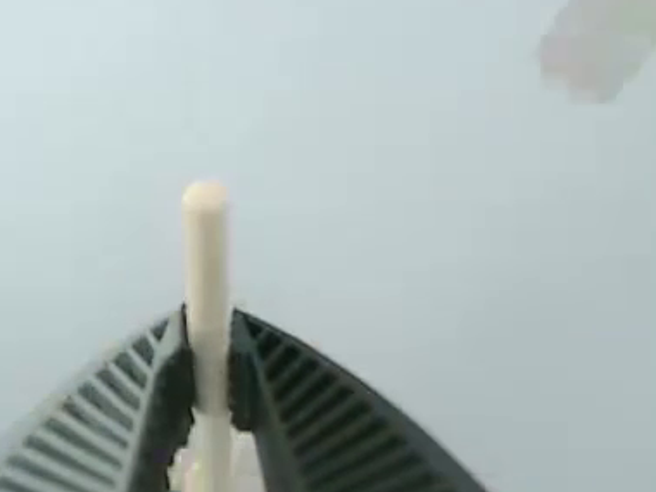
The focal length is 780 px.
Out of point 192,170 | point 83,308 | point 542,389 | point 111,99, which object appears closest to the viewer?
point 111,99

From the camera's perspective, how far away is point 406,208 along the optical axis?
44.0 cm

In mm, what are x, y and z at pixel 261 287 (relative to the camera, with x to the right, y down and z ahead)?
(-39, 24, 455)

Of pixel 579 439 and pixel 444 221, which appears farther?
pixel 579 439

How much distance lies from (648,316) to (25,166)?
0.381 meters

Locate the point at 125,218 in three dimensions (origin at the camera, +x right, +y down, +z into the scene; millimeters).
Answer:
(-110, -15, 417)

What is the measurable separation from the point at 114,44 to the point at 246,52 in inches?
2.50

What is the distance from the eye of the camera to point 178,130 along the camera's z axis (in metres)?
0.394

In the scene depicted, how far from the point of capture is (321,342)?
483 mm

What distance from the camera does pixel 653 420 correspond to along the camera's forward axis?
21.98 inches

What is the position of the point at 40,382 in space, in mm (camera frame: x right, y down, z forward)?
(-174, 83, 466)

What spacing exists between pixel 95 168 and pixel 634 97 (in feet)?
0.934

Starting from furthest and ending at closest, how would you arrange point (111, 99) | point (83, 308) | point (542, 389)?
point (542, 389) > point (83, 308) > point (111, 99)

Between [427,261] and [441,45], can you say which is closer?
[441,45]

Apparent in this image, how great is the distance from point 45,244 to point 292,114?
0.153 meters

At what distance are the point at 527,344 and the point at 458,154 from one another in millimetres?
147

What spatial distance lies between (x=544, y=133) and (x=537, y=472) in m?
0.264

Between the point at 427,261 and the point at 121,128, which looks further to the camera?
the point at 427,261

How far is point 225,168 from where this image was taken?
41.0cm

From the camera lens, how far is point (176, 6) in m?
0.359

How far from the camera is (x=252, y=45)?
375 mm

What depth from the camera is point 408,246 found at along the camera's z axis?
0.454m

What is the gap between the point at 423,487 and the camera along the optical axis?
92 mm
